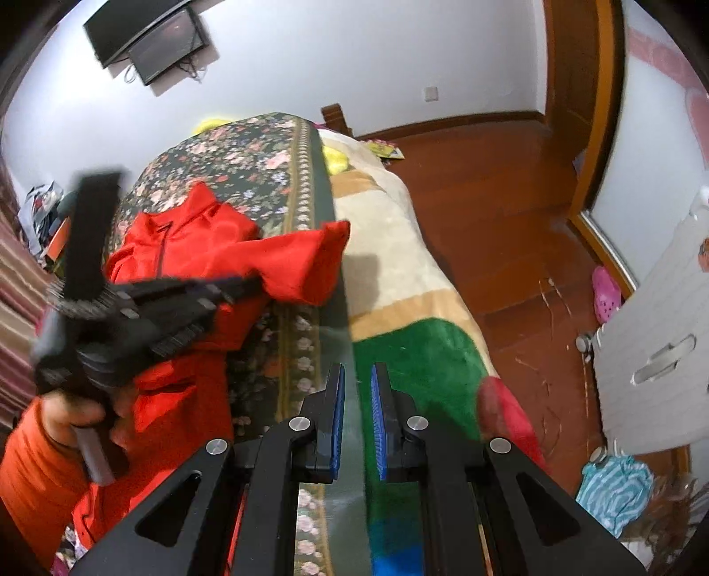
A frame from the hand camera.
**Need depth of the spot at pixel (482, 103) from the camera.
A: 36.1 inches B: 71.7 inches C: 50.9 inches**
C

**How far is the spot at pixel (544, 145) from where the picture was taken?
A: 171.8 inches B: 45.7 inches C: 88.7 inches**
B

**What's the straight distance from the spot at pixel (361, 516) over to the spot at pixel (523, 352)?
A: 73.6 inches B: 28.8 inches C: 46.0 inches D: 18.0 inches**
B

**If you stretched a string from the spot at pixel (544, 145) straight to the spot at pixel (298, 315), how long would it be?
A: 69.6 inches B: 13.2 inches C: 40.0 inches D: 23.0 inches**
A

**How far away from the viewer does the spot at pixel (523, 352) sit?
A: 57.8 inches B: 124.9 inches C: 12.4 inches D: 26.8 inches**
D

